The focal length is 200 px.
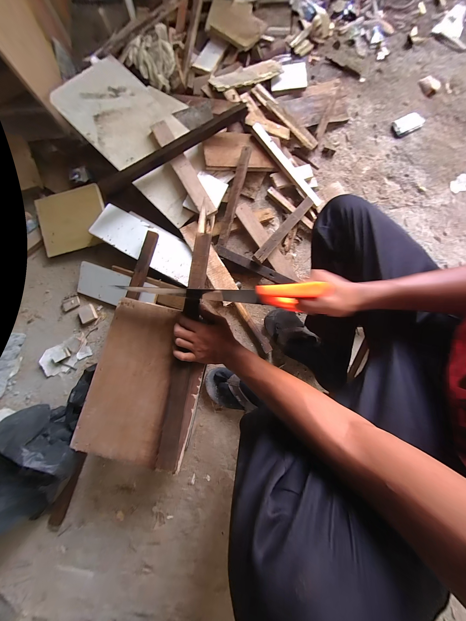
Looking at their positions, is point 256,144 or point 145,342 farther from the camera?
point 256,144

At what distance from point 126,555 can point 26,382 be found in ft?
1.910

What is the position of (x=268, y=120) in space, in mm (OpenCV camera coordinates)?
(128, -682, 702)

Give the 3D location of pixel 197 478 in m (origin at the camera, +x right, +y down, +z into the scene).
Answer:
(-0.104, 0.493, 0.574)

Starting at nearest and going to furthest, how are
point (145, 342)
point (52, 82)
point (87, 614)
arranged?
point (145, 342), point (87, 614), point (52, 82)

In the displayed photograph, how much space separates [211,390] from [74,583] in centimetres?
62.1

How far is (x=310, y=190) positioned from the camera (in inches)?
29.23

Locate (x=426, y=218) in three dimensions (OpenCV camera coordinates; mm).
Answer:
(742, -355, 753)

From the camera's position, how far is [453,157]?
2.600 feet

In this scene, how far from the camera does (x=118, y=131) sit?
63.2cm

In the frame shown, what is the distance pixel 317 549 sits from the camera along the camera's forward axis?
16.5 cm

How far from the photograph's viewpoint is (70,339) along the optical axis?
2.062ft

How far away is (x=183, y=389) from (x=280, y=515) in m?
0.257

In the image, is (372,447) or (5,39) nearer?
(372,447)

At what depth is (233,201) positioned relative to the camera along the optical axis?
2.146 feet

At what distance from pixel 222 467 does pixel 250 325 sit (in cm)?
42.5

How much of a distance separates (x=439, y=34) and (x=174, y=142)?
133.9cm

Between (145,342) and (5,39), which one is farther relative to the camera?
(5,39)

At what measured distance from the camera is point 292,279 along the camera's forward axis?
0.639 meters

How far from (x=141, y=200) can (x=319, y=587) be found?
82.2cm

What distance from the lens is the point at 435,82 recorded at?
844 millimetres

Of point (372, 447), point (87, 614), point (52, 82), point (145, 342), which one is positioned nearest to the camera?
point (372, 447)

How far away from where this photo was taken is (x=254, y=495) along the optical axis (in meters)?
0.218
